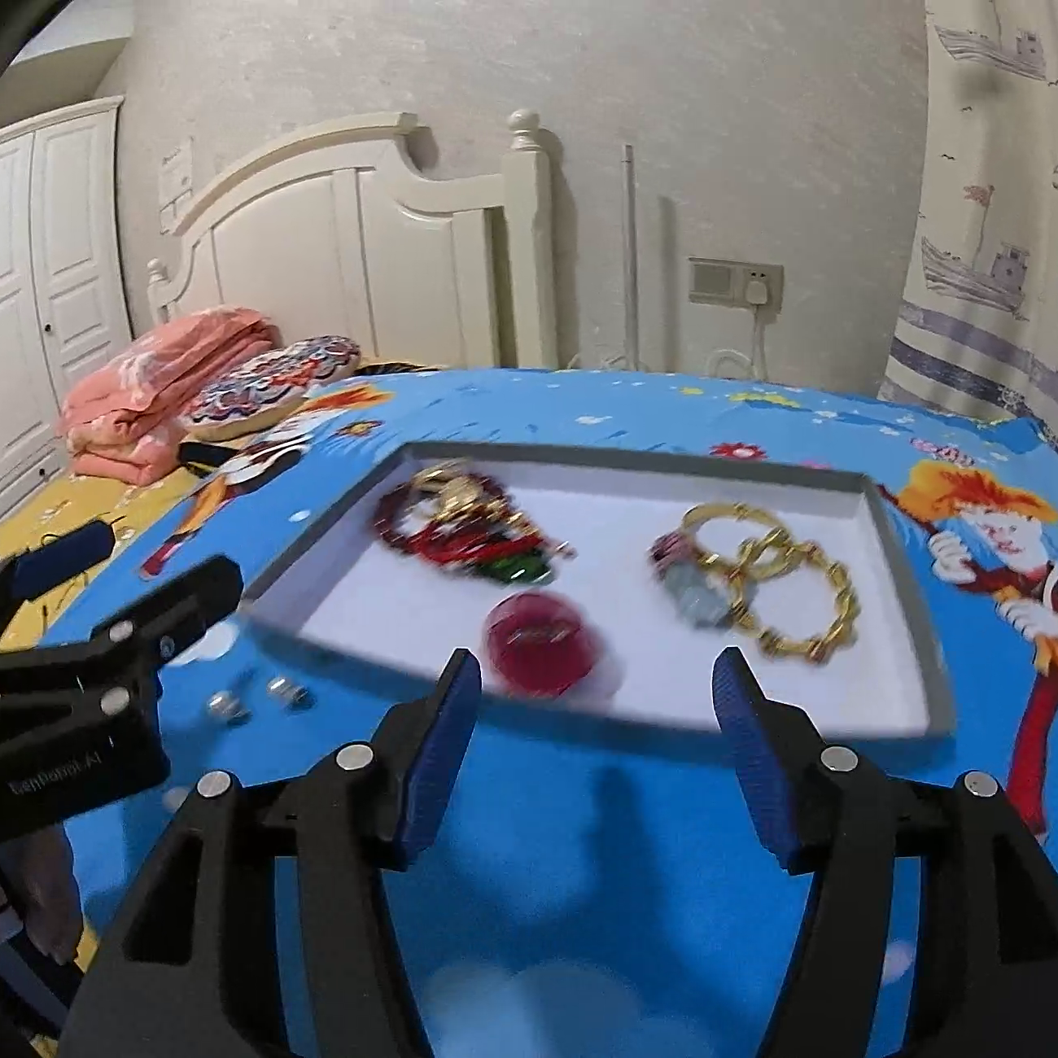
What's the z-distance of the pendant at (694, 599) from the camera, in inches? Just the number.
8.2
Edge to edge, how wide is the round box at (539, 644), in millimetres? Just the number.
40
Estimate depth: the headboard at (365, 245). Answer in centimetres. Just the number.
89.7
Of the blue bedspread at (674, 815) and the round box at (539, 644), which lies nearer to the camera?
blue bedspread
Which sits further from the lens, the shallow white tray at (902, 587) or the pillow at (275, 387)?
pillow
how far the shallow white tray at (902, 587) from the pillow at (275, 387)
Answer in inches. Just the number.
34.4
